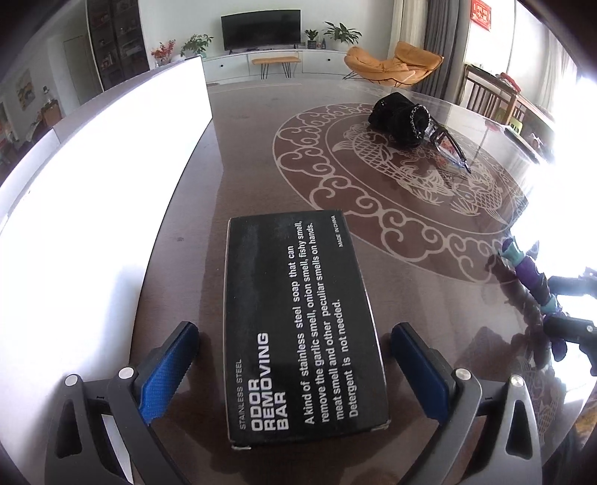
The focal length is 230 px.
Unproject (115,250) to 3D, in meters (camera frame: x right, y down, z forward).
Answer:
(-0.100, -0.004, 0.101)

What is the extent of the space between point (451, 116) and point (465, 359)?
20.09 inches

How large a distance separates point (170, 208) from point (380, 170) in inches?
7.54

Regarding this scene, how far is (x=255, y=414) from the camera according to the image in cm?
6.4

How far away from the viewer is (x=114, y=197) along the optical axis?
3.85 inches

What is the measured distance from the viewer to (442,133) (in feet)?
0.704

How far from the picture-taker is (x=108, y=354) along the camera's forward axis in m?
0.082

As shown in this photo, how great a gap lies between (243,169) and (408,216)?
148 millimetres

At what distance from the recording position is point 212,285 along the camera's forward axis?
0.131 meters

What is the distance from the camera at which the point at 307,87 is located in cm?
35.8

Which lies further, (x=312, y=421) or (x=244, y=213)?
(x=244, y=213)

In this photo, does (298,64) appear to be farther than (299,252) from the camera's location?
Yes

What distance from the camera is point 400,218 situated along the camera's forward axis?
0.527ft

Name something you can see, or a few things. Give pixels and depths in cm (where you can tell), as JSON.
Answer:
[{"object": "tall white panel", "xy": [93, 179]}, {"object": "black box", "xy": [298, 328], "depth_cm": 8.2}]

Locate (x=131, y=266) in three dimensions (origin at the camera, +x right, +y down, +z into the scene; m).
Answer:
(-0.100, 0.005, 0.117)

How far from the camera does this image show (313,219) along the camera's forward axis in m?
0.111

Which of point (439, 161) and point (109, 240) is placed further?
point (439, 161)

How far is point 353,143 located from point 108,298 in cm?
25.7
